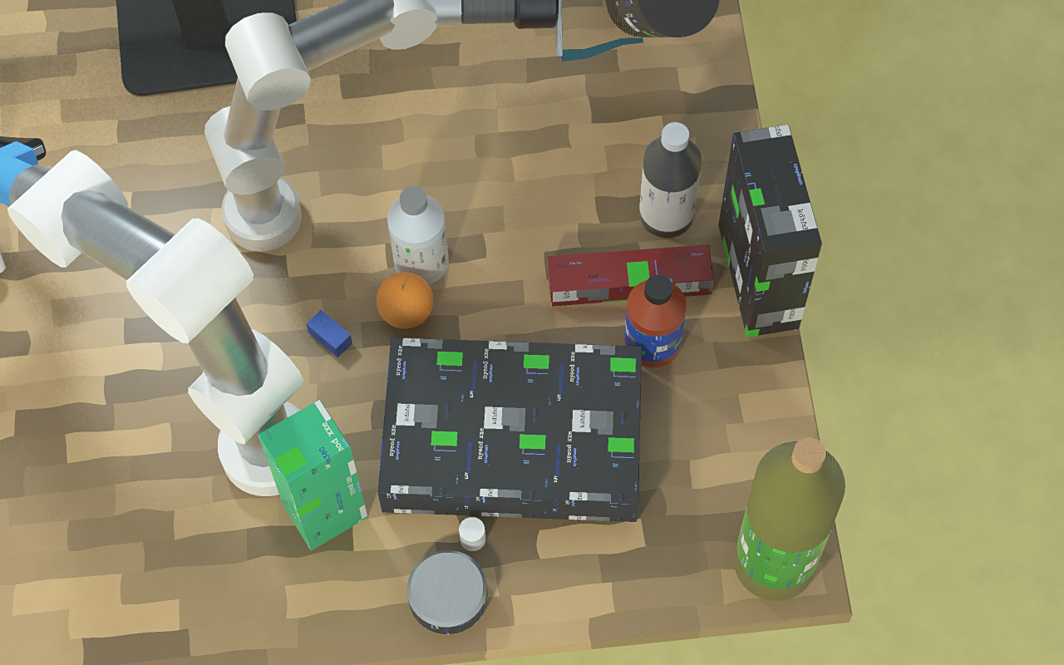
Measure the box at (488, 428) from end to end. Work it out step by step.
Real span ≈ 27.8 cm
Opposite edges: (383, 424), (639, 434)
Span in the image = √((639 − 383)² + (434 − 424)²) = 256 px
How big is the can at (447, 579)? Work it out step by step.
Real span ≈ 8.9 cm
Opposite edges: (447, 550), (447, 633)
Span in the image = 633 − 550 = 83 px
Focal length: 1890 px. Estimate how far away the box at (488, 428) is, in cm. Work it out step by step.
Depth = focal length × real span ÷ span in the image = 1890 × 27.8 ÷ 256 = 205.2 cm
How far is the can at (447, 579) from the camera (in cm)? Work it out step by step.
Depth = focal length × real span ÷ span in the image = 1890 × 8.9 ÷ 83 = 202.7 cm
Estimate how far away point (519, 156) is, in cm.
227.4
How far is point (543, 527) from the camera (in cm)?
206.7
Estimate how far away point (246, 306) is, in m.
2.189
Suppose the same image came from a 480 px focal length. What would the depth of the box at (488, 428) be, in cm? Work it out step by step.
Depth = focal length × real span ÷ span in the image = 480 × 27.8 ÷ 256 = 52.1 cm
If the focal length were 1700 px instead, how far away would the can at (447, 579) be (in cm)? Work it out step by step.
Depth = focal length × real span ÷ span in the image = 1700 × 8.9 ÷ 83 = 182.3 cm
